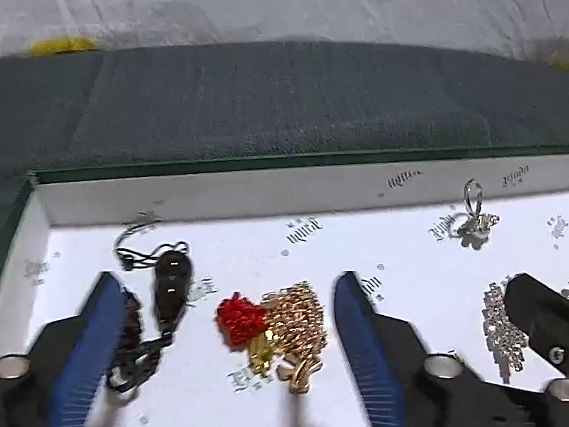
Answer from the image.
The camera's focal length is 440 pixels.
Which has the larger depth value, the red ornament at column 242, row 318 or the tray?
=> tray
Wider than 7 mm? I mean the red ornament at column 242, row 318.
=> Yep
